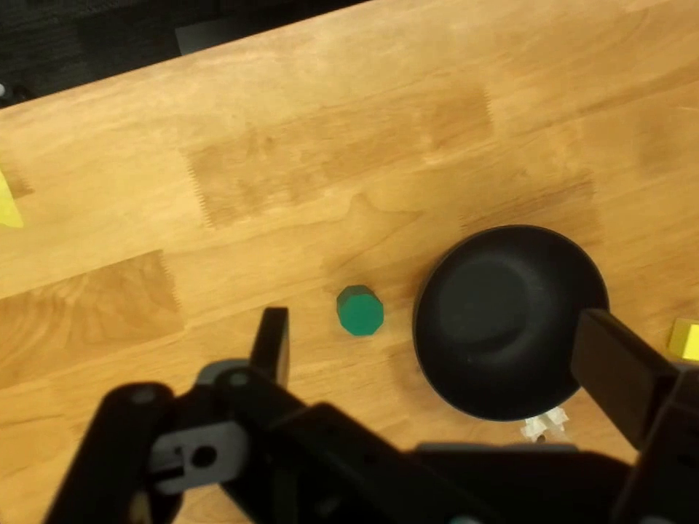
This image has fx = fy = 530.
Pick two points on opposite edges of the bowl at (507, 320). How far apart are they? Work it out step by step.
Actual size ≈ 17.1 cm
Edge pixels: (471, 414), (540, 227)
Size in the image = √((540 - 471)² + (414 - 227)²) = 199 px
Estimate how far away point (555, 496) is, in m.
0.085
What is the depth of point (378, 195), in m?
0.487
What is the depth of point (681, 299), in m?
0.527
